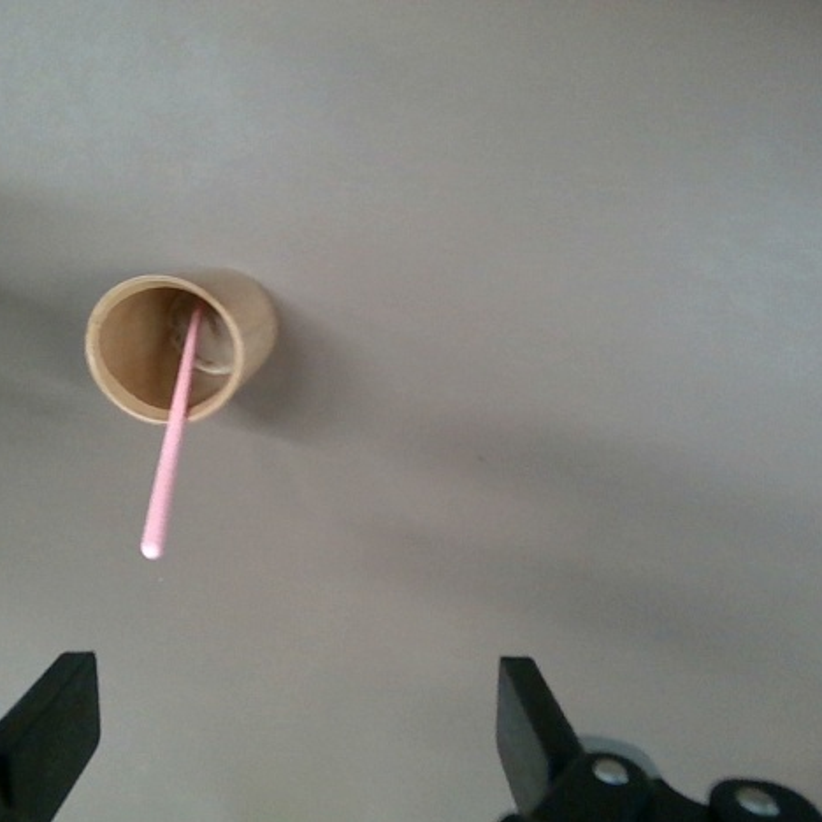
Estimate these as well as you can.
Is the tan cup at pixel (137, 325) in the direction the gripper goes when it moves right in the camera image?
no
Suppose someone nudged the tan cup at pixel (137, 325) farther from the gripper. In the camera's view, would it shift left or right?
left
Which side, right or left, should the arm veer to avoid clipping the pink stick at pixel (153, 543)?
right
